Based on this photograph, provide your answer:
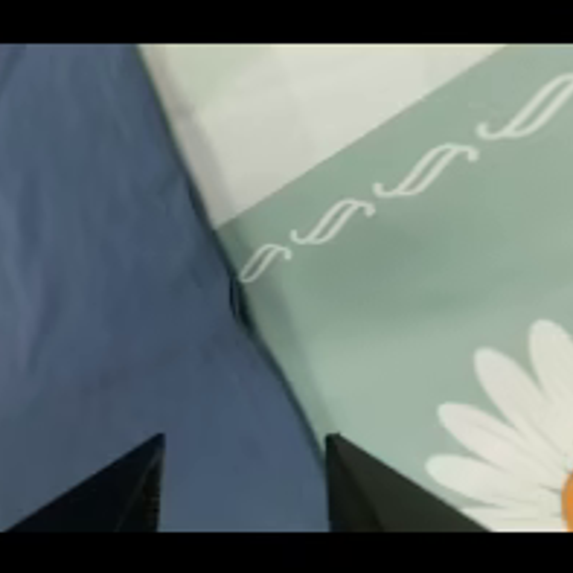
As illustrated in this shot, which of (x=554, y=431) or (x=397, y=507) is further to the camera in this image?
(x=554, y=431)

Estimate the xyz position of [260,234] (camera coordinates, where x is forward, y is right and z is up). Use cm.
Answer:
(24.7, -1.0, 1.9)

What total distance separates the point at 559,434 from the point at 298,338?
0.304 feet

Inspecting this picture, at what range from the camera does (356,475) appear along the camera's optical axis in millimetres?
161

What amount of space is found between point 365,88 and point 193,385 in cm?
14.2

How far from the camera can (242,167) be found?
246 millimetres

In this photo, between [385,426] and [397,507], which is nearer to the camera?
[397,507]

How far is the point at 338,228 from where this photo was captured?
22.9cm

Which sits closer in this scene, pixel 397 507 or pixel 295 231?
pixel 397 507

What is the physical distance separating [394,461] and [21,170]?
0.699ft

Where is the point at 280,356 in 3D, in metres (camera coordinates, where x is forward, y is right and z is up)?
(0.255, -0.002, -0.027)

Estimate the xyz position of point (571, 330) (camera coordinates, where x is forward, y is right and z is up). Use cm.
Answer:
(19.7, 8.1, -1.3)

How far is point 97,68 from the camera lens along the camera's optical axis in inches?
10.58

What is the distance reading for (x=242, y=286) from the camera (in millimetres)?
257

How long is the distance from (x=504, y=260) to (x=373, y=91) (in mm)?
66

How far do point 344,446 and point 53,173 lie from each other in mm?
192

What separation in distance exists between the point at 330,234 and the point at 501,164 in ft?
0.196

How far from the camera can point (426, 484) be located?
234mm

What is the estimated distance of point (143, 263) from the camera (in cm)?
28.2

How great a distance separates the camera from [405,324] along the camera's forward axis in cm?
22.5

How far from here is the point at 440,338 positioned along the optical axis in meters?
0.220
